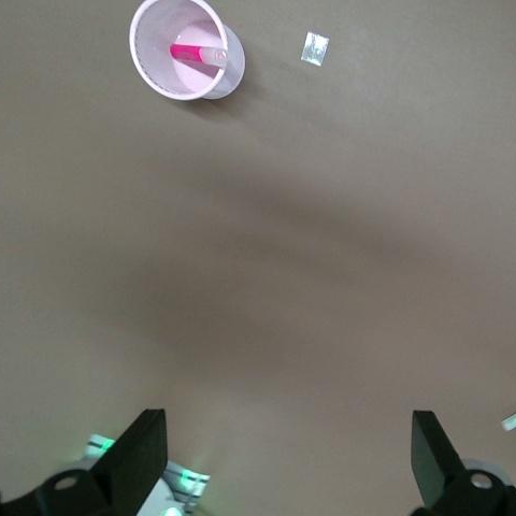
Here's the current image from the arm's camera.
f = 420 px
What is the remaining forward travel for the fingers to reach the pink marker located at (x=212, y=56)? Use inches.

8.8 in

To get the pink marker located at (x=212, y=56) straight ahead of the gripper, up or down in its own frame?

up

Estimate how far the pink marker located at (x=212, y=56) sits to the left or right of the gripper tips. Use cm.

8.3 cm left

